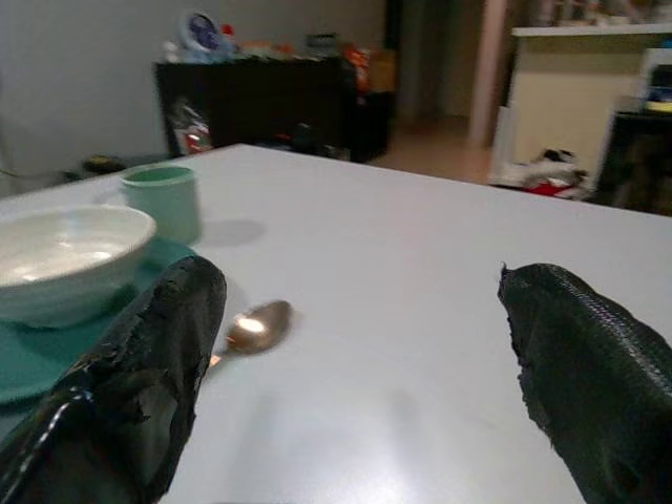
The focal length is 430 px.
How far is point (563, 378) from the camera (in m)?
0.08
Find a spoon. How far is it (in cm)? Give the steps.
Position in the image: (257, 330)
Opposite edges: (243, 313), (256, 353)
Size in the image = √((256 − 243)² + (353 − 313)²) = 42 px
True size ≈ 3.2 cm
Depth = focal length × true size / size in the image = 430 × 3.2 / 42 = 32.8 cm
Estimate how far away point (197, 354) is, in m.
0.08
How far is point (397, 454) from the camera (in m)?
0.24
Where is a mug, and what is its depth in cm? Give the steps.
Position in the image: (162, 191)
Opposite edges: (128, 204), (198, 204)
Size in the image = 198 − 128 = 70 px
True size ≈ 7.1 cm
Depth = focal length × true size / size in the image = 430 × 7.1 / 70 = 43.6 cm
